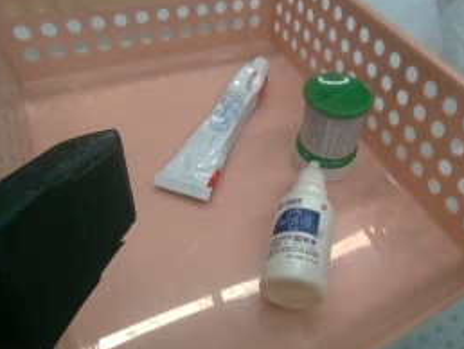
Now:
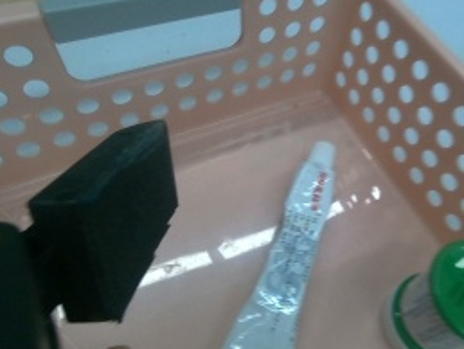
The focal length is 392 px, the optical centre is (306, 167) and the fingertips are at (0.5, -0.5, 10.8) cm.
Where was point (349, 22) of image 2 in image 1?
out of view
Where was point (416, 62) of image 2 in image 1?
out of view
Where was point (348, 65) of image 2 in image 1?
[279, 13]
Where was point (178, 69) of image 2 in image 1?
[159, 4]
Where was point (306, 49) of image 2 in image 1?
[250, 3]
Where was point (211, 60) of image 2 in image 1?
[181, 0]
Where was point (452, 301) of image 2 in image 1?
[317, 97]
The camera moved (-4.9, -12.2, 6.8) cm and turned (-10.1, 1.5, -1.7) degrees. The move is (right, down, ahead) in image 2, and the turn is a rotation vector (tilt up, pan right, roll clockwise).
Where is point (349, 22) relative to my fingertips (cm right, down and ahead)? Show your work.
Same point in image 1: out of view, so can't triangulate
Estimated depth ≈ 20.9 cm
Right of the camera = (x − centre x) × depth ÷ focal length = (349 − 306) × 20.9 ÷ 392 = 2.3 cm
Down from the camera = (y − centre y) × depth ÷ focal length = (22 − 167) × 20.9 ÷ 392 = -7.7 cm
Offset = (right, down, depth) − fingertips = (2.3, -7.7, 20.9) − (0.5, -0.5, 10.8) = (1.8, -7.2, 10.1) cm
Between the fingers? no
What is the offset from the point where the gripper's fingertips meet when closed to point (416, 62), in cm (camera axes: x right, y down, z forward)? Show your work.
Same point in image 1: out of view, so can't triangulate
Estimated depth ≈ 18.0 cm
Right of the camera = (x − centre x) × depth ÷ focal length = (416 − 306) × 18.0 ÷ 392 = 5.1 cm
Down from the camera = (y − centre y) × depth ÷ focal length = (62 − 167) × 18.0 ÷ 392 = -4.8 cm
Offset = (right, down, depth) − fingertips = (5.1, -4.8, 18.0) − (0.5, -0.5, 10.8) = (4.6, -4.3, 7.2) cm
Between the fingers? no
